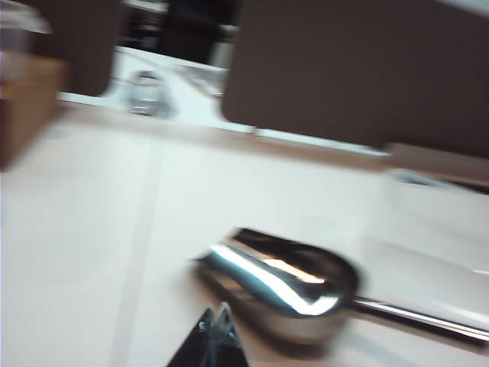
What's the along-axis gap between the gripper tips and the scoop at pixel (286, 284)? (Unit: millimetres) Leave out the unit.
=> 74
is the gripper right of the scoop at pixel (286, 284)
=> No.
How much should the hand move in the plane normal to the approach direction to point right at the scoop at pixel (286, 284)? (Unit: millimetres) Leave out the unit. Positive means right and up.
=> 48, -38
